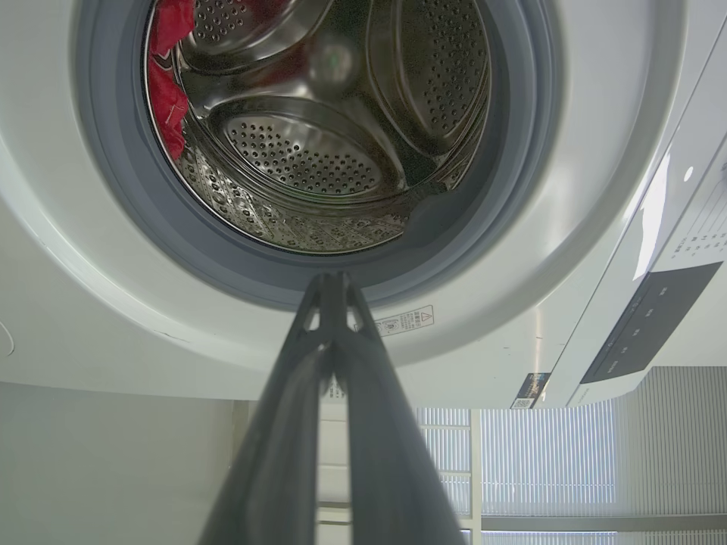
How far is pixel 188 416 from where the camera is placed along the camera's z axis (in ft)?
3.684

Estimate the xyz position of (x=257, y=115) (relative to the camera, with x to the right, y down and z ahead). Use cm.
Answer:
(-18.7, -27.9, 64.2)

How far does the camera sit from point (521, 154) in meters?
0.284

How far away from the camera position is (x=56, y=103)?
10.14 inches

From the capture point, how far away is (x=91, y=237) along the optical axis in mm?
327

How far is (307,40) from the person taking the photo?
0.569 meters

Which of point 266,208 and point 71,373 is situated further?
point 266,208

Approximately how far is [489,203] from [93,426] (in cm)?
84.3

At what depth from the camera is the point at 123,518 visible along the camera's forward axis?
0.803m

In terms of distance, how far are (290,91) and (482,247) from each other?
0.462 metres

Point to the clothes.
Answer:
[167, 84]

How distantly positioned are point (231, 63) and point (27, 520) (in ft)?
2.678

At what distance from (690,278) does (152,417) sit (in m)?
1.083

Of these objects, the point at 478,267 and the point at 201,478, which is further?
the point at 201,478

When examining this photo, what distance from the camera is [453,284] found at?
0.360 meters

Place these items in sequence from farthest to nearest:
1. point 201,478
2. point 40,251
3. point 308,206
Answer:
point 201,478 > point 308,206 > point 40,251

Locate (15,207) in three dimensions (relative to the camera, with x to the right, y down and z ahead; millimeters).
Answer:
(-293, -54, 288)

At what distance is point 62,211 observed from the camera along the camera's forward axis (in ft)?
1.016
